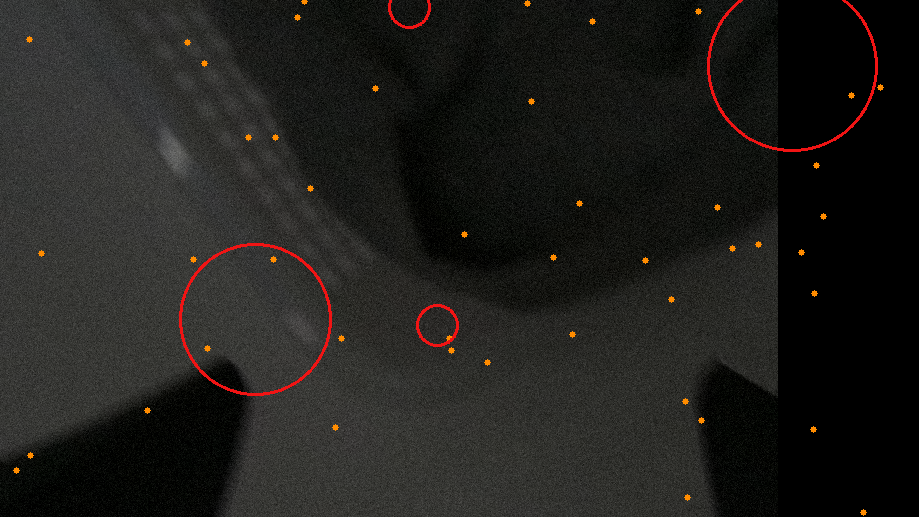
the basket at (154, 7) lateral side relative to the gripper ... left
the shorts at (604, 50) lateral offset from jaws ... right: 0.03 m
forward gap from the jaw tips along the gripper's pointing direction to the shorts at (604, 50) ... 0.12 m
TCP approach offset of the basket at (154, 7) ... 0.14 m
